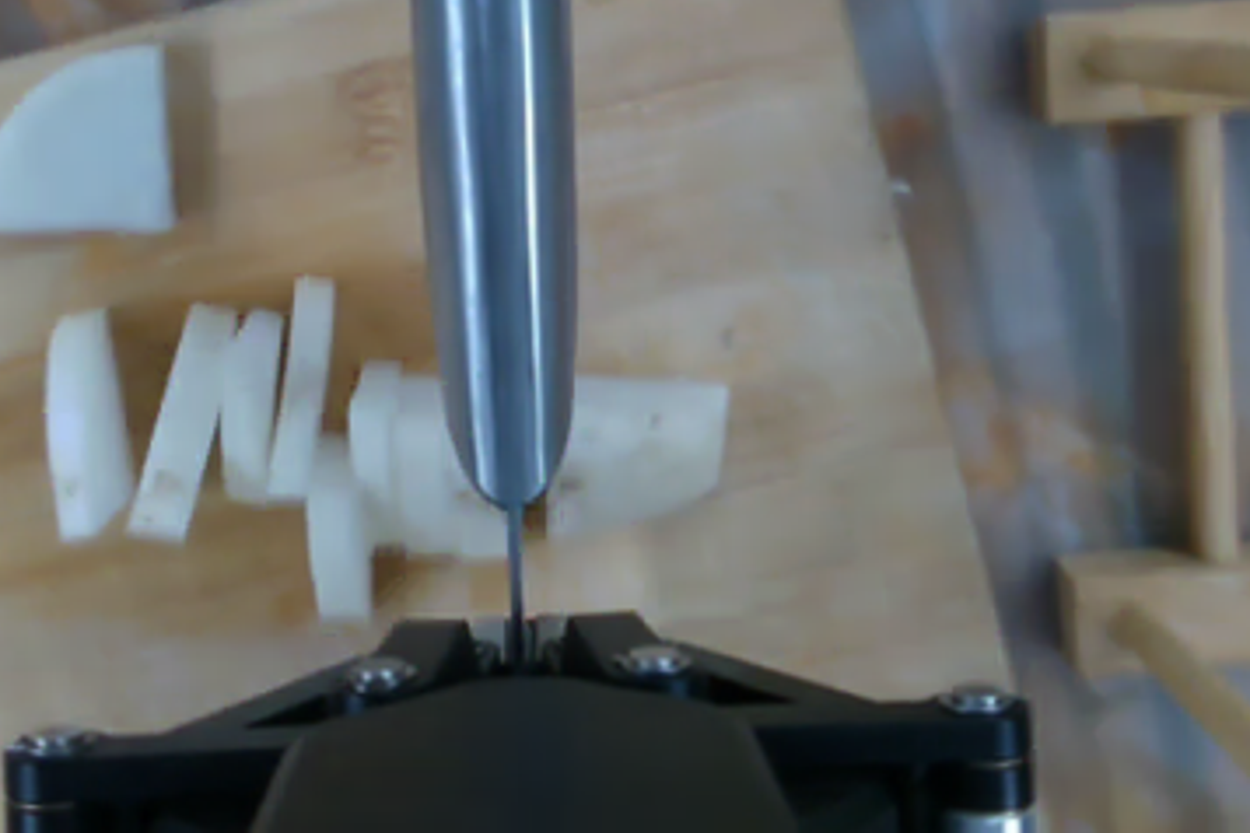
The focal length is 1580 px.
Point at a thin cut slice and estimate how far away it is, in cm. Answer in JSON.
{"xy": [71, 173], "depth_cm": 30.4}
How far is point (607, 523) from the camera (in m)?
0.312
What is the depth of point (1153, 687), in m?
0.336
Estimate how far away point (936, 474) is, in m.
0.314
